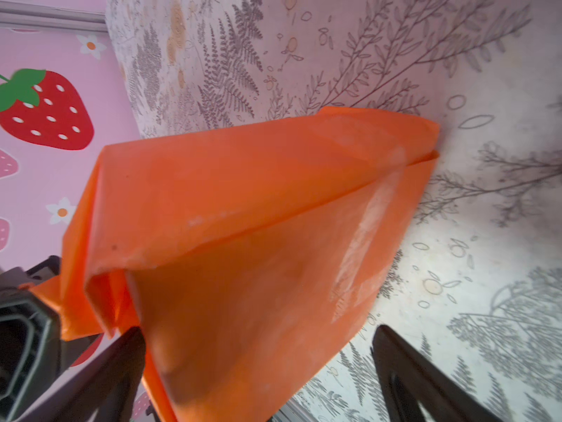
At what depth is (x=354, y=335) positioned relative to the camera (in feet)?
0.592

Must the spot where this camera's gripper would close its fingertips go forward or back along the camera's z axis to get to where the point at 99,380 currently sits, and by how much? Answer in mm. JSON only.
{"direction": "back", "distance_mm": 30}

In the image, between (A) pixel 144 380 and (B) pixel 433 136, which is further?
(B) pixel 433 136

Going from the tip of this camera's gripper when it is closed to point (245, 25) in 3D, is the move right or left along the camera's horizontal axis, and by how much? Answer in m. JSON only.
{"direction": "left", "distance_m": 0.020}

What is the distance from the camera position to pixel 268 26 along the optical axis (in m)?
0.174

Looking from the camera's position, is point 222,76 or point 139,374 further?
point 222,76

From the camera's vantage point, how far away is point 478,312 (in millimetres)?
131

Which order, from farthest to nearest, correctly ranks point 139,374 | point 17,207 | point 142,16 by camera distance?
point 17,207
point 142,16
point 139,374

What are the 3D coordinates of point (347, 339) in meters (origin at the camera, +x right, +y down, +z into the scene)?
(0.045, 0.084, 0.172)

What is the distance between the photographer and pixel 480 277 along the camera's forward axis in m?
0.125

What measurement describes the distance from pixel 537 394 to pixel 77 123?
79.2 cm

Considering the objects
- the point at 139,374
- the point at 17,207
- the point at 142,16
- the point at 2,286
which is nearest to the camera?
the point at 139,374

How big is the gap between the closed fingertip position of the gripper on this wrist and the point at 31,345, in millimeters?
107

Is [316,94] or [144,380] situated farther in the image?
[316,94]

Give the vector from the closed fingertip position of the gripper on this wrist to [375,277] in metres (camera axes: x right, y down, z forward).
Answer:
(0.065, -0.011, 0.051)

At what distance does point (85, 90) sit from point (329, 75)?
68.2cm

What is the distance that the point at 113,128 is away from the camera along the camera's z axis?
579 mm

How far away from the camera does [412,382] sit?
77 millimetres

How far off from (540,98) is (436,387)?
0.101 meters

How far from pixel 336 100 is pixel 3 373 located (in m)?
0.235

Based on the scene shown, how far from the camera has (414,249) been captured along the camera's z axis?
0.475 ft

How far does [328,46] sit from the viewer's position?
0.477 ft

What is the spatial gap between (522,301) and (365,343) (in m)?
0.107

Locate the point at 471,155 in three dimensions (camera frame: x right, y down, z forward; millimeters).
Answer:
(84, -23, 113)

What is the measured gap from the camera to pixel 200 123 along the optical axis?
11.87 inches

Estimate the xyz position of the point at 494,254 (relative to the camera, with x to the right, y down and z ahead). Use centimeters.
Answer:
(9.7, 1.9, 11.9)

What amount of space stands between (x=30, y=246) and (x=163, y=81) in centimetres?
46.9
